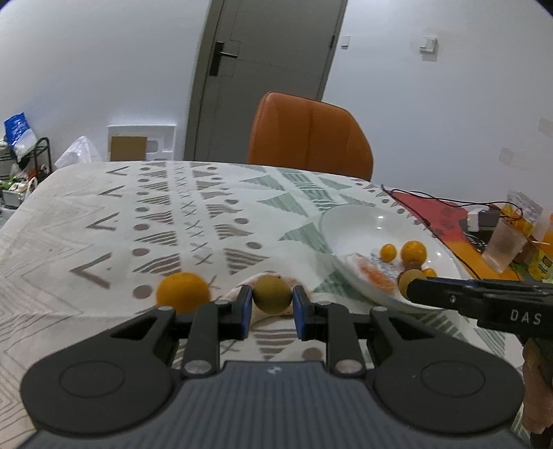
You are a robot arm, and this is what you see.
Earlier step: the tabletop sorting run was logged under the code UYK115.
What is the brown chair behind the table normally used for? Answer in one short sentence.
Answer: It is normally used for sitting on.
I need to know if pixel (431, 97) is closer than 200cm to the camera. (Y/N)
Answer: Y.
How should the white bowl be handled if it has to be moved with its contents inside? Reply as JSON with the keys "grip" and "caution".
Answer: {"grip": "hold the rim or sides firmly", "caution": "keep it level so nothing rolls out"}
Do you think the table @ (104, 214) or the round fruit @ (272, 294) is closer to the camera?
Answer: The round fruit.
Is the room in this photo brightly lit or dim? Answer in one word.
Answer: Bright
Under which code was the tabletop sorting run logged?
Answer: Code UYK115
